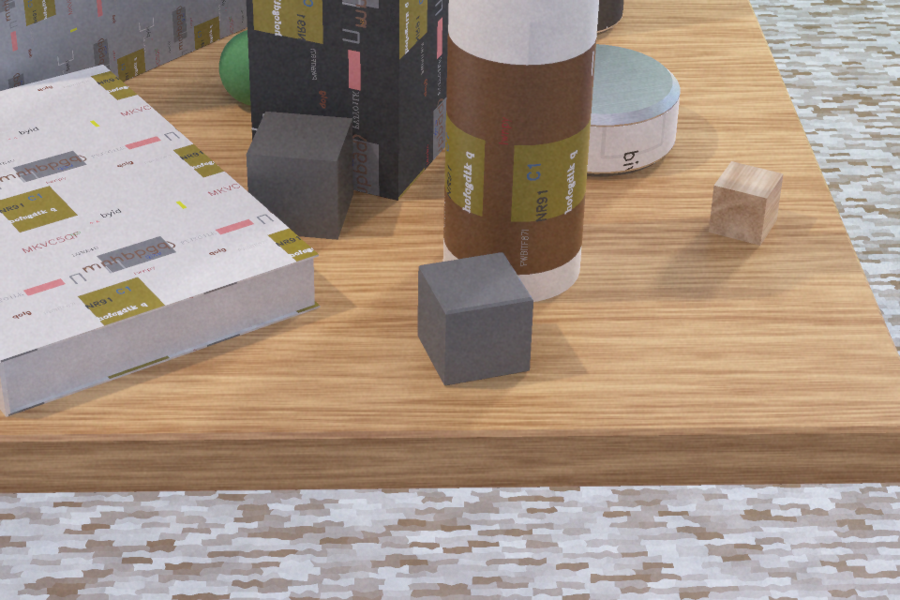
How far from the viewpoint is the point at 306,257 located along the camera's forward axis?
31.20 inches

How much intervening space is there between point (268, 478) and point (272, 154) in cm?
16.6

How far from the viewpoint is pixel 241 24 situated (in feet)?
3.403

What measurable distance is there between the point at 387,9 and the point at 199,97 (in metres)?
0.175

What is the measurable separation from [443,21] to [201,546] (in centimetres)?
127.0

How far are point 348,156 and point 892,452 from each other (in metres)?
0.286

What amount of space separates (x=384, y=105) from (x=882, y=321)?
0.812ft

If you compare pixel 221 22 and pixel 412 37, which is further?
pixel 221 22

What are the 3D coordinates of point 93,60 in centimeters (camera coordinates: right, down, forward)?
(-18.6, -12.5, 96.1)

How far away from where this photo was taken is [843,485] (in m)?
2.170

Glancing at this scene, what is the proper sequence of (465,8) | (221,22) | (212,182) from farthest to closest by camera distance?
(221,22) > (212,182) > (465,8)

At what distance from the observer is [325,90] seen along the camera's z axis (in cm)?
87.0

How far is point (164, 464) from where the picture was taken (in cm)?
74.0

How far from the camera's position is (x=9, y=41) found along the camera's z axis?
0.914 m

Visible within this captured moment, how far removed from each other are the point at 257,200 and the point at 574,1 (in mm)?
179

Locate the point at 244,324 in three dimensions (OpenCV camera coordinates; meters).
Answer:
(-0.088, 0.011, 0.792)

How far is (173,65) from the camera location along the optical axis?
1.003 metres

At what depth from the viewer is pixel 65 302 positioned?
2.493 feet

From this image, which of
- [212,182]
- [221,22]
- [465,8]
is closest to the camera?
[465,8]

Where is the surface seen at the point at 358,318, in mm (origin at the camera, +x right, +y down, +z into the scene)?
(-40, 8, 804)

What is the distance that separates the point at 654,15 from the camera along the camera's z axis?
3.504 ft

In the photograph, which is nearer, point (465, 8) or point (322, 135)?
point (465, 8)
